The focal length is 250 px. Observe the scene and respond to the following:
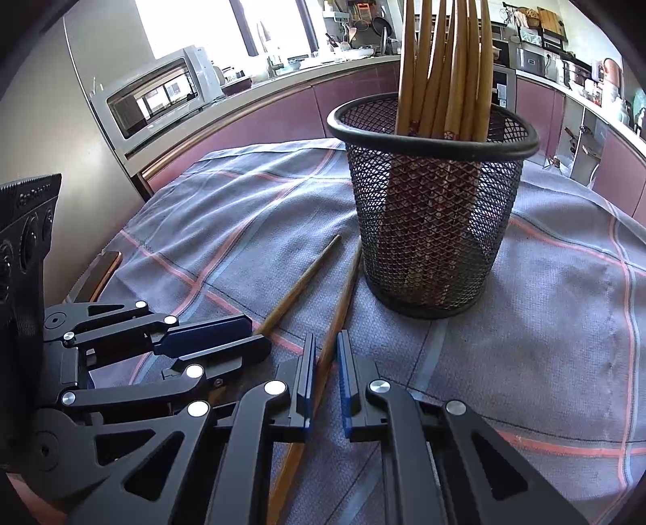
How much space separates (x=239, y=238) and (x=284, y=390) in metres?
0.15

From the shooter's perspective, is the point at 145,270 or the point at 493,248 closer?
the point at 493,248

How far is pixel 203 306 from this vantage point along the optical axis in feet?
0.55

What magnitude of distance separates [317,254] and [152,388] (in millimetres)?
131

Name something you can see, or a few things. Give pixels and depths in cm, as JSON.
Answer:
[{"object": "microwave", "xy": [158, 101], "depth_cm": 48.4}]

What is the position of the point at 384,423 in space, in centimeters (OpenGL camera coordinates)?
(1.9, -4.5, -6.6)

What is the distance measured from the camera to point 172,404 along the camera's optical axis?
0.247 feet

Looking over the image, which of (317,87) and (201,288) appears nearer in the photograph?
(201,288)

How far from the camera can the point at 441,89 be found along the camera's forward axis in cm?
8.8

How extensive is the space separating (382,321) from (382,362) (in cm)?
2.3

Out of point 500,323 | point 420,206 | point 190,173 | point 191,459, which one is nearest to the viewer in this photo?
point 191,459

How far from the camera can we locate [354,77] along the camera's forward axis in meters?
0.95

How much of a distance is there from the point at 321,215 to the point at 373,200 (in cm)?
11.0

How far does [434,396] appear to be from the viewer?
0.326ft

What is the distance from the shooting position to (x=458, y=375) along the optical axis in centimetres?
10.1

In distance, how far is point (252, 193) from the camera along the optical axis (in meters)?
0.25

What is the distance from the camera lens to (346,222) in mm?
184

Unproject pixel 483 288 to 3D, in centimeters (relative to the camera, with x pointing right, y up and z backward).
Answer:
(9.5, -0.5, -12.7)
